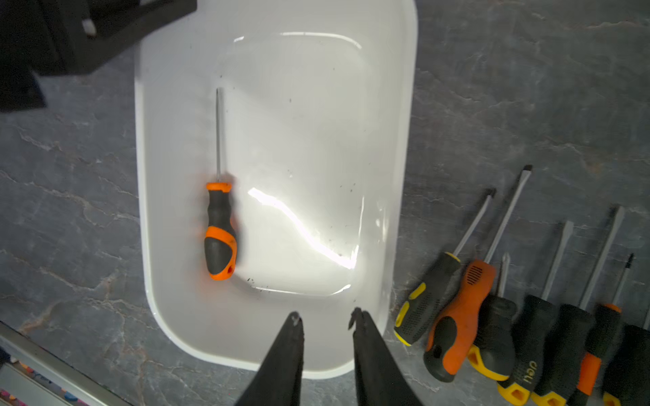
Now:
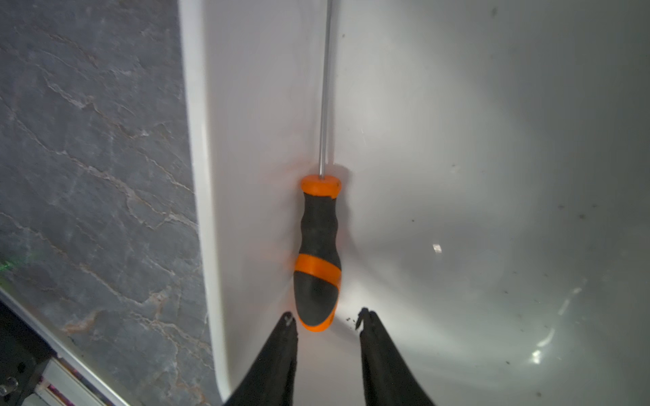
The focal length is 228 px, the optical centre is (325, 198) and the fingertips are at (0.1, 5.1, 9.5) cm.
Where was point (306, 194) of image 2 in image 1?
[209, 191]
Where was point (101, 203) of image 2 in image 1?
[61, 216]
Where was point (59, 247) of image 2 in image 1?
[21, 257]
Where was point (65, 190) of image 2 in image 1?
[31, 211]
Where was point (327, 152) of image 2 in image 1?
[221, 166]
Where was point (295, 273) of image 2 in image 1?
[205, 242]
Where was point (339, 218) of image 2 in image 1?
[232, 205]
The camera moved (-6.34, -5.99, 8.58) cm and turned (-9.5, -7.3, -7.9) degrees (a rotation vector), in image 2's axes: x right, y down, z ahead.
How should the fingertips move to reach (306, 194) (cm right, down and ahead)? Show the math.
In image 1: (209, 191)
Lens distortion: small
Corrected for the turn = (209, 191) rotated by (9.5, 7.3, 7.9) degrees = (246, 140)
Shift in x = 246 - 306 = -60 px
Pixels from centre = 246 - 325 = -79 px
Depth = (focal length * move right - pixels from centre * move ahead) / shift = (228 * (-6.34) - (-79) * 8.58) / (-60) = (-1445.52 - (-677.82)) / (-60) = -767.7 / (-60) = 12.8 cm
Right of the camera = (x - centre x) * depth / focal length = (306 - 325) * 12.8 / 228 = -1.1 cm
Down from the camera = (y - centre y) * depth / focal length = (194 - 198) * 12.8 / 228 = -0.2 cm
Offset = (right, down, depth) - fingertips = (-1.1, -0.2, 12.8) - (0.1, 5.1, 9.5) = (-1.2, -5.3, 3.3) cm
Would closing now pinch that exact spot? no
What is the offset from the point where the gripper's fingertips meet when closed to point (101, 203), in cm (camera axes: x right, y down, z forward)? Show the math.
In image 1: (61, 216)
Lens distortion: small
Corrected for the turn = (61, 216) rotated by (9.5, 7.3, 7.9) degrees = (120, 148)
Shift in y = 148 - 203 = -55 px
Pixels from centre = 148 - 198 = -50 px
Depth = (focal length * move down - pixels from centre * move ahead) / shift = (228 * (-5.99) - (-50) * 8.58) / (-55) = (-1365.72 - (-429)) / (-55) = -936.72 / (-55) = 17.0 cm
Right of the camera = (x - centre x) * depth / focal length = (101 - 325) * 17.0 / 228 = -16.7 cm
Down from the camera = (y - centre y) * depth / focal length = (203 - 198) * 17.0 / 228 = 0.4 cm
Offset = (right, down, depth) - fingertips = (-16.7, 0.4, 17.0) - (0.1, 5.1, 9.5) = (-16.8, -4.7, 7.5) cm
Would closing now pinch that exact spot? no
